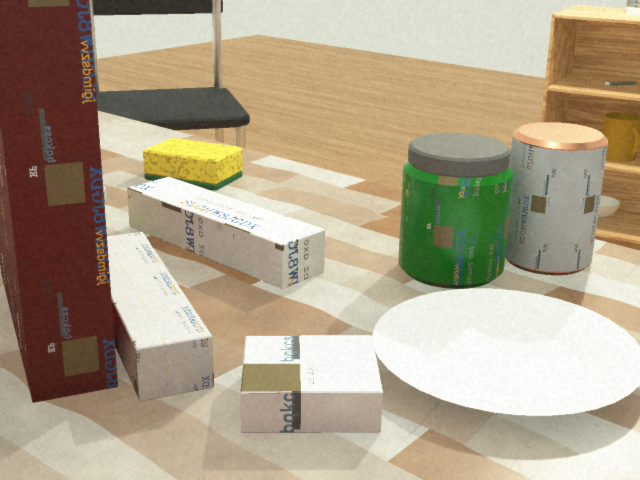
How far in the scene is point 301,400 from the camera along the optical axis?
507mm

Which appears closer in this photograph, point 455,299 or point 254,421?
point 254,421

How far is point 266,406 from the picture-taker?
1.665 ft

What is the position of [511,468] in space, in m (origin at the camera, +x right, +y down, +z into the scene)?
(0.103, 0.123, 0.487)

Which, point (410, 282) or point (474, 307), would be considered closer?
point (474, 307)

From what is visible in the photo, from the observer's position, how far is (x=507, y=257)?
75.0 cm

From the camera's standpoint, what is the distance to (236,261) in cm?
72.8

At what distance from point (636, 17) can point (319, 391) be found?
1.691 meters

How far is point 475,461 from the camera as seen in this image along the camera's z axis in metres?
0.492

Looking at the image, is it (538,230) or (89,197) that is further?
(538,230)

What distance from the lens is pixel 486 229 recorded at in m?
0.685

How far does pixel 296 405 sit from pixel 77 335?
13.8cm

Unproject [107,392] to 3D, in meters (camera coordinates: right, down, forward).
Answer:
(-0.129, 0.093, 0.553)

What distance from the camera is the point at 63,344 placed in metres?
0.535

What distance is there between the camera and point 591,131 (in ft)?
2.386

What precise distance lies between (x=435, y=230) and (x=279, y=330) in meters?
0.145

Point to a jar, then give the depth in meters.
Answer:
(455, 210), 0.676 meters

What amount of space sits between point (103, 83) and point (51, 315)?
15.872ft
